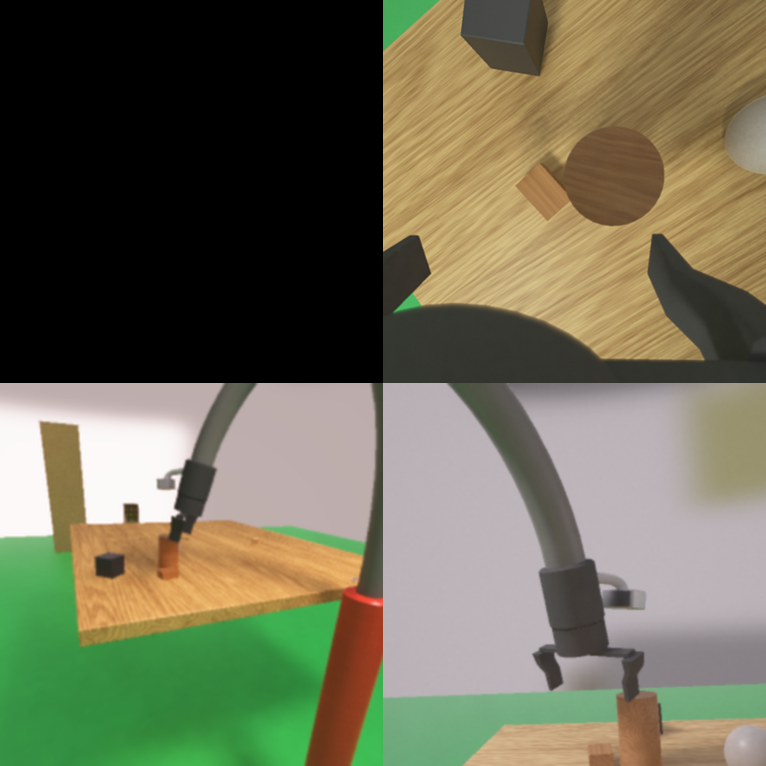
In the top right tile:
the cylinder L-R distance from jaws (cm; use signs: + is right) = 3.8
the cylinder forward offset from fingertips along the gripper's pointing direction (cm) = 1.4
